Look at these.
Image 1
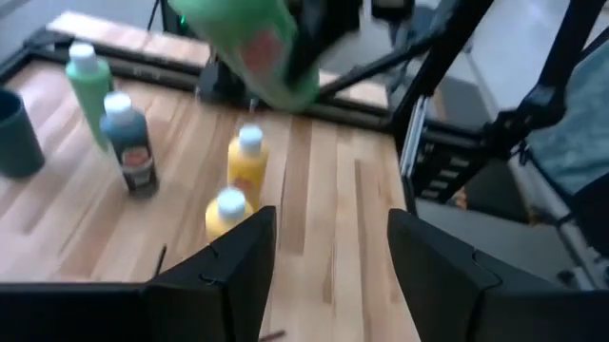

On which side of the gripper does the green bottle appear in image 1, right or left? Left
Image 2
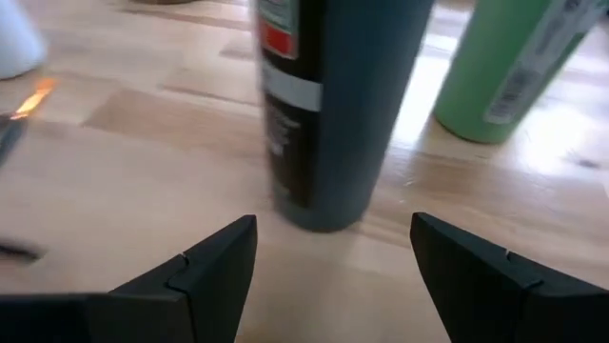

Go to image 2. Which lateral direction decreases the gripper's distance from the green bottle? Right
